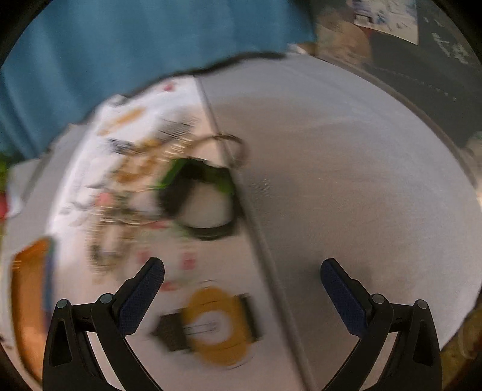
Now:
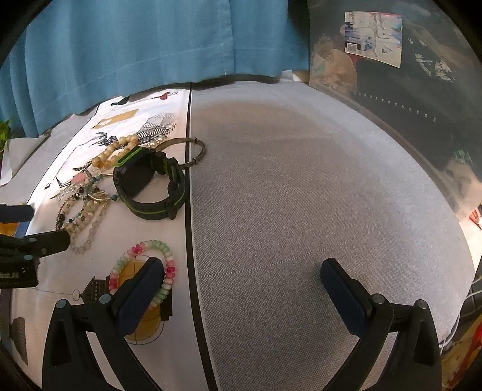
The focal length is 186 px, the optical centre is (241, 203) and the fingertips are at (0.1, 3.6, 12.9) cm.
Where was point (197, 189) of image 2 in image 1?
[250, 195]
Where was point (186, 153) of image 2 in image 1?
[224, 153]
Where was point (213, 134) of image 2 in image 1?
[245, 127]
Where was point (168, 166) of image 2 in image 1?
[216, 176]
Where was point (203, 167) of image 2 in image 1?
[249, 167]
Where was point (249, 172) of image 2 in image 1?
[300, 169]
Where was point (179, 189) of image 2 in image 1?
[235, 200]
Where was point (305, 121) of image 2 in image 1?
[331, 102]
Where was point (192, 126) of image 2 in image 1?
[218, 119]
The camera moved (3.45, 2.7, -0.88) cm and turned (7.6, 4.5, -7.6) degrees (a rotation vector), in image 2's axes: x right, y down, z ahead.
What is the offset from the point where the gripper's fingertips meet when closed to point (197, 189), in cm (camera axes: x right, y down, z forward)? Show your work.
In image 1: (250, 195)
Lens distortion: small
Corrected for the turn = (250, 195) rotated by (-7.6, -4.5, 7.6) degrees = (235, 220)
Parallax in x = 235 - 197 = 38 px
Pixels from centre = 235 - 241 = -6 px
Depth = (focal length * move right - pixels from centre * move ahead) / parallax = (186 * 3.45 - (-6) * (-0.88)) / 38 = (641.7 - 5.28) / 38 = 636.42 / 38 = 16.7 cm
Right of the camera = (x - centre x) * depth / focal length = (197 - 241) * 16.7 / 186 = -4.0 cm
Down from the camera = (y - centre y) * depth / focal length = (189 - 203) * 16.7 / 186 = -1.3 cm
Offset = (right, down, depth) - fingertips = (-4.0, -1.3, 16.7) - (0.1, 3.6, 12.9) = (-4.1, -4.9, 3.8) cm
Between the fingers? no
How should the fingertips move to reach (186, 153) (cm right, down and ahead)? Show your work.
In image 1: (224, 153)
Lens distortion: too large to triangulate
Depth: about 20.0 cm
Right of the camera: about -6.2 cm
Down from the camera: about -5.7 cm
Offset = (right, down, depth) - fingertips = (-6.2, -5.7, 20.0) - (0.1, 3.6, 12.9) = (-6.3, -9.3, 7.1) cm
Between the fingers? no
